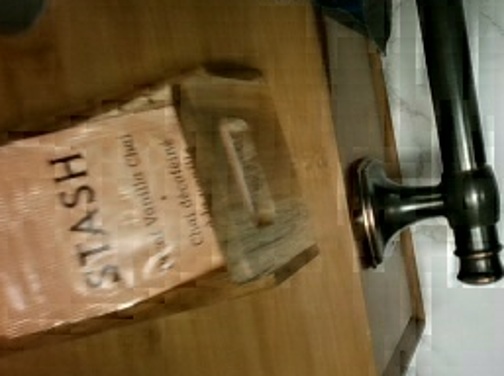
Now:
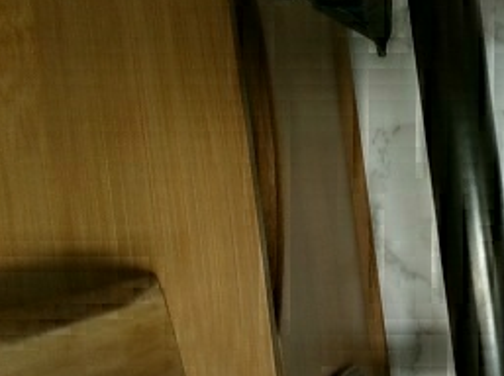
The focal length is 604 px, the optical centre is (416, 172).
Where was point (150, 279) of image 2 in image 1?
[258, 72]
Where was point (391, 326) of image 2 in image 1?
[402, 151]
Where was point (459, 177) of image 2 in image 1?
[438, 18]
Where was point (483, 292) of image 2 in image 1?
[456, 92]
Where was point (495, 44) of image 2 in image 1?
out of view
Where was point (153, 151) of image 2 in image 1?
out of view
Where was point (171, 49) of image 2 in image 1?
out of view
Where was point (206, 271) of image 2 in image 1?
[290, 67]
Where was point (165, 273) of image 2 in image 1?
[266, 69]
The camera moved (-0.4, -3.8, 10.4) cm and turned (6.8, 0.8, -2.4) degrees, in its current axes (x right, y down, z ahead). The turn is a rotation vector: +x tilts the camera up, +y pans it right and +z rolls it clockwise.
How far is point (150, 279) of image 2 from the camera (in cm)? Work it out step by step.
In image 1: (258, 72)
Lens distortion: small
With the camera's turn undone = (258, 72) rotated by (-6.8, -0.8, 2.4) degrees = (254, 138)
Shift in y = 138 - 279 = -141 px
Pixels from centre = 138 - 172 = -34 px
Depth = (focal length * move down - pixels from centre * move ahead) / shift = (604 * (-3.8) - (-34) * 10.4) / (-141) = (-2295.2 - (-353.6)) / (-141) = -1941.6 / (-141) = 13.8 cm
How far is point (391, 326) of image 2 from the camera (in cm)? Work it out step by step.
In image 1: (402, 151)
Lens distortion: small
With the camera's turn undone = (402, 151) rotated by (-6.8, -0.8, 2.4) degrees = (393, 222)
Shift in y = 222 - 326 = -104 px
Pixels from centre = 222 - 172 = 50 px
Depth = (focal length * move down - pixels from centre * move ahead) / shift = (604 * (-3.8) - 50 * 10.4) / (-104) = (-2295.2 - 520) / (-104) = -2815.2 / (-104) = 27.1 cm
